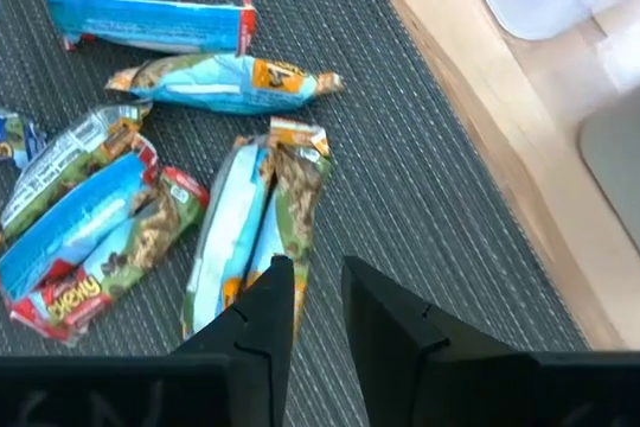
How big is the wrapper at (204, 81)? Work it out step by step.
True size ≈ 13.1 cm
Endpoints: (115, 75), (333, 91)
Size in the image = √((333 - 115)² + (91 - 75)²) = 219 px
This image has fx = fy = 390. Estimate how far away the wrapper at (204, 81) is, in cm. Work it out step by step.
Depth = focal length × true size / size in the image = 390 × 13.1 / 219 = 23.3 cm
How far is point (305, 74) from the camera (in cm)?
22.5
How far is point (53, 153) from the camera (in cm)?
22.5
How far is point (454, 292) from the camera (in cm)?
22.6
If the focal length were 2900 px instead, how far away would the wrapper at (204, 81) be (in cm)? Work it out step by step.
Depth = focal length × true size / size in the image = 2900 × 13.1 / 219 = 173.5 cm
